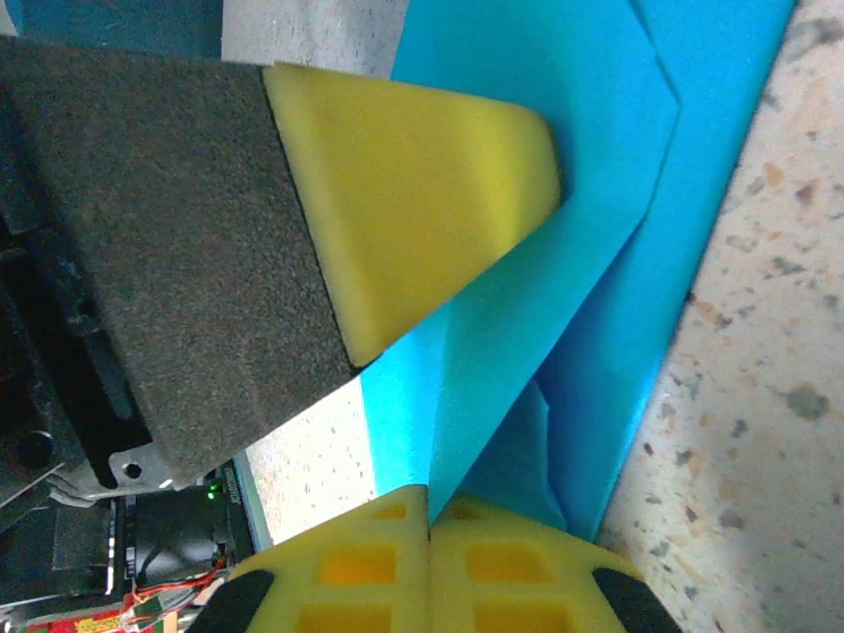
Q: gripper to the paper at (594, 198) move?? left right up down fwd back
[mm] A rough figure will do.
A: 22 millimeters right, 56 millimeters up, 4 millimeters forward.
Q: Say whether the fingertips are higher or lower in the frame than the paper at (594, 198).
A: Lower.
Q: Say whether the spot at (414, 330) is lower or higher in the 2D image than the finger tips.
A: Higher.
